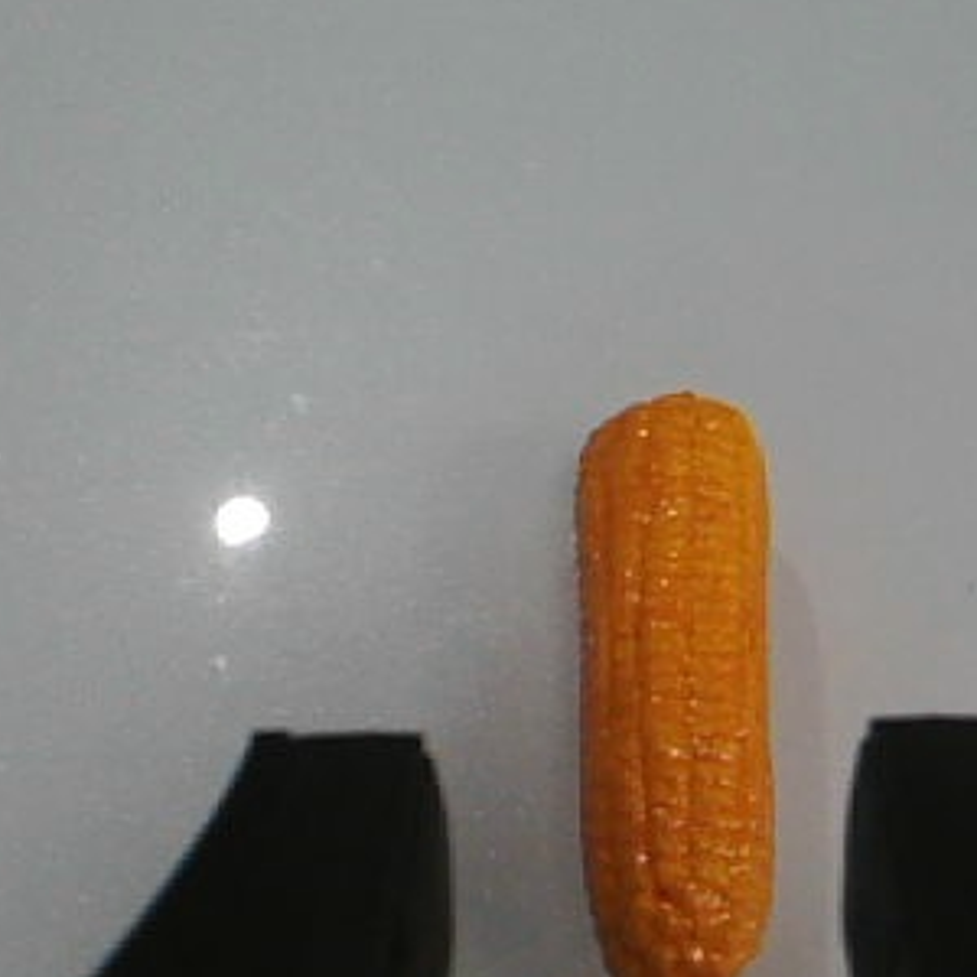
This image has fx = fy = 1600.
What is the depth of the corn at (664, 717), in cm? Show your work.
Physical size ≈ 3.7 cm
Opposite edges: (584, 719), (767, 716)
Apparent size = √((767 − 584)² + (719 − 716)²) = 183 px
Depth = focal length × physical size ÷ apparent size = 1600 × 3.7 ÷ 183 = 32.3 cm
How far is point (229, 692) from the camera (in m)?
0.368
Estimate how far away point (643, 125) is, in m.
0.466
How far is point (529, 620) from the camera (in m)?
0.378
